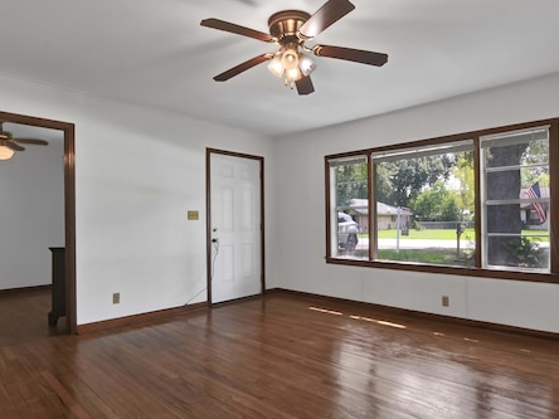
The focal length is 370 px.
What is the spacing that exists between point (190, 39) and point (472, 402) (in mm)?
3323

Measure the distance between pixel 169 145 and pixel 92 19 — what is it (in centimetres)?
235

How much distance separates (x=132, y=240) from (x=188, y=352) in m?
1.77

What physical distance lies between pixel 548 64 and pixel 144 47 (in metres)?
3.61

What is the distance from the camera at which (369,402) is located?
93.6 inches

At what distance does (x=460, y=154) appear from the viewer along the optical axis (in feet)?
14.4

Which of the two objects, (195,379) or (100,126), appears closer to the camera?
(195,379)

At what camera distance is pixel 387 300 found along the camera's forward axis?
4.86 metres

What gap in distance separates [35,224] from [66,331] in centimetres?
365

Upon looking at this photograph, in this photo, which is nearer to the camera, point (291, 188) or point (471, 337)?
point (471, 337)

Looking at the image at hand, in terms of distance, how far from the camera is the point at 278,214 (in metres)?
6.35

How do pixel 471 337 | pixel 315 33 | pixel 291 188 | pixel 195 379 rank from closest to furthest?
pixel 315 33 → pixel 195 379 → pixel 471 337 → pixel 291 188

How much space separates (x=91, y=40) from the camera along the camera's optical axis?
2974mm

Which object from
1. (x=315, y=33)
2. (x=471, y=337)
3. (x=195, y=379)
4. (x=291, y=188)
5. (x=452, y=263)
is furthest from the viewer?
(x=291, y=188)

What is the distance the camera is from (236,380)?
9.02 feet

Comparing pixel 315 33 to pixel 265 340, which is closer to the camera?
pixel 315 33

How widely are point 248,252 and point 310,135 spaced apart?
213cm

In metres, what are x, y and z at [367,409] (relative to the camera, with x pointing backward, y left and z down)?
(-2.28, -0.56, 1.29)

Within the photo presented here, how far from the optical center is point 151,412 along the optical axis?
230cm

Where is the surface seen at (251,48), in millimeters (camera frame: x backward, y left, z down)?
(-3089, 231, -1323)

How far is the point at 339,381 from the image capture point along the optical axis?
270cm

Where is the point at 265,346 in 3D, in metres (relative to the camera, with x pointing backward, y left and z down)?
(-3.52, 0.14, 1.35)

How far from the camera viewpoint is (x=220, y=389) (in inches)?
102
